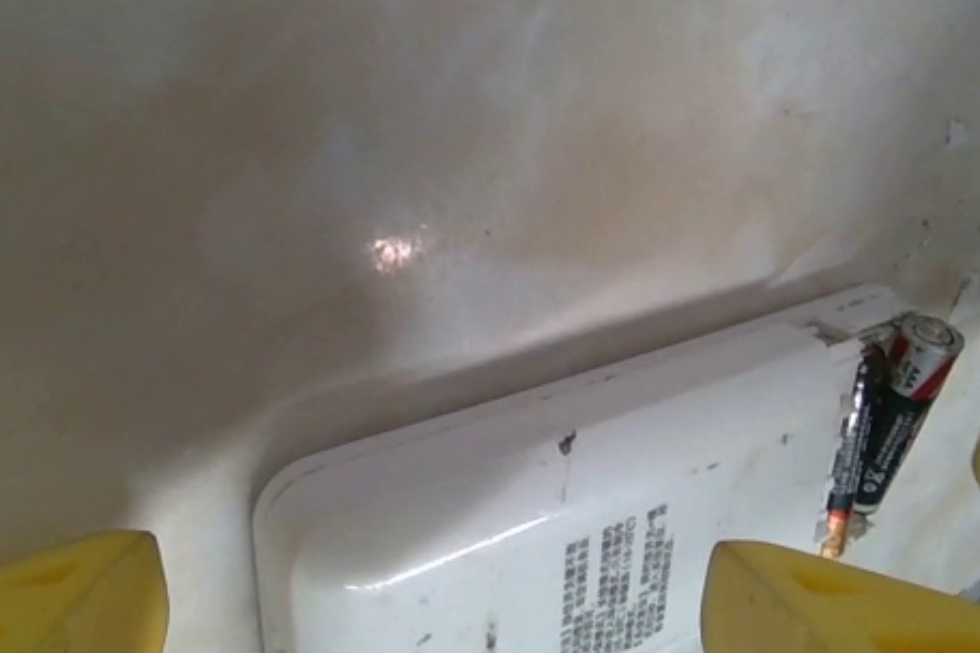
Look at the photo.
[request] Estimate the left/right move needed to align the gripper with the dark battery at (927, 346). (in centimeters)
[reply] right 8.4
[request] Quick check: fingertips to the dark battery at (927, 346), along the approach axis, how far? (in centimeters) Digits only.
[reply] 5.4
